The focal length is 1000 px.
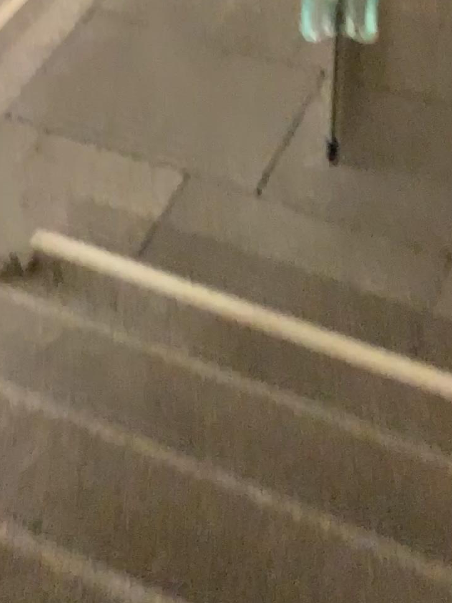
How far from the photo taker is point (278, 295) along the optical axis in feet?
8.73

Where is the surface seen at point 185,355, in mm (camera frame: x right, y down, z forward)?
(-92, 123, 2289)

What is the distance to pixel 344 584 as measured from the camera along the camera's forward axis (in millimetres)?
1745

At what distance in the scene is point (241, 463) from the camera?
80.9 inches

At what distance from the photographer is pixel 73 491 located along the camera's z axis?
186cm

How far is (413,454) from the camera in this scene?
6.95 feet

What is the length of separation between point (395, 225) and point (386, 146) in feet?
1.00

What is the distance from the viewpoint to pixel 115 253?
107 inches

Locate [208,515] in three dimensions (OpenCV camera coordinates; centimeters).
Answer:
(-3, 38, 182)

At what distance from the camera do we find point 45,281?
101 inches

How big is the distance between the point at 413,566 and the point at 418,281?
1049 millimetres

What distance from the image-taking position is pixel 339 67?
297 cm

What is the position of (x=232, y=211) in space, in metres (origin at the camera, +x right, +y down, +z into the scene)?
(0.02, -0.26, 2.85)

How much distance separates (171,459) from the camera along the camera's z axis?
1.91m
